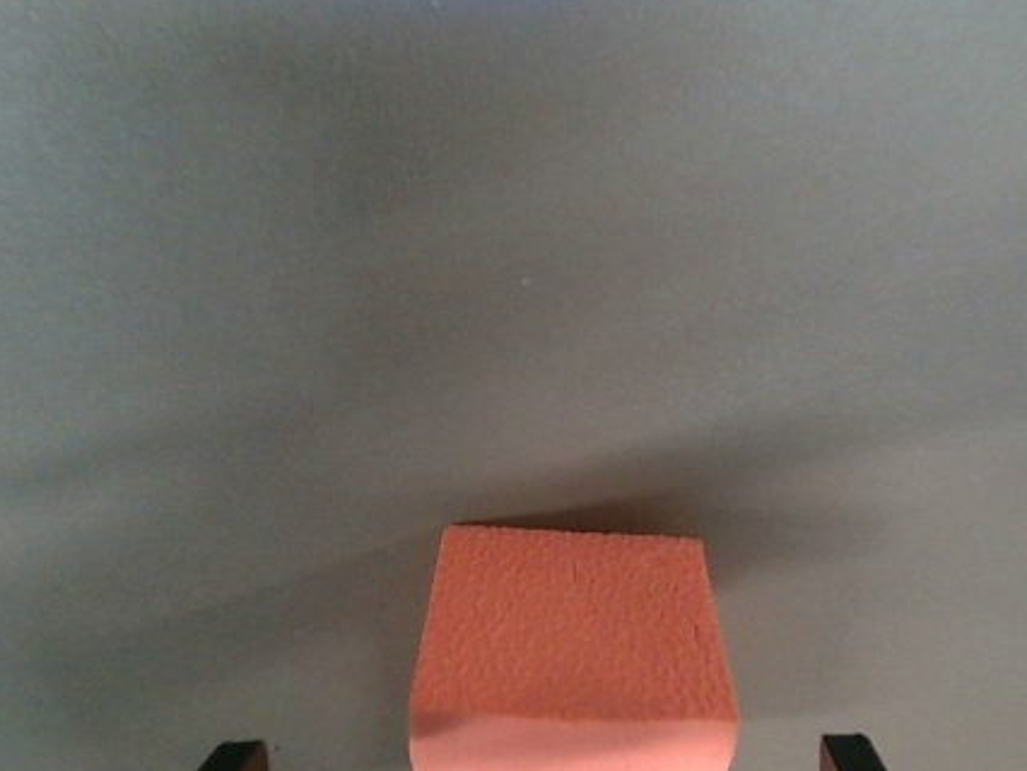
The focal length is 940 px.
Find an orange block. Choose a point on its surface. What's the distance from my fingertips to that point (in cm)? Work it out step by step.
Where the fingertips would meet: at (547, 752), depth ≈ 16.4 cm
Orange block: at (572, 704), depth ≈ 15.8 cm
Forward = object depth - fingertip depth = 15.8 - 16.4 = -0.6 cm
Right of the fingertips ≈ 0.5 cm
Down from the fingertips ≈ -1.0 cm
Distance = √(forward² + right² + down²) = √((-0.6)² + 0.5² + (-1.0)²) = 1.3 cm
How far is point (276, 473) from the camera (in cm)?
20.2
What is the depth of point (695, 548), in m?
0.20
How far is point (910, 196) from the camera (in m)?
0.18
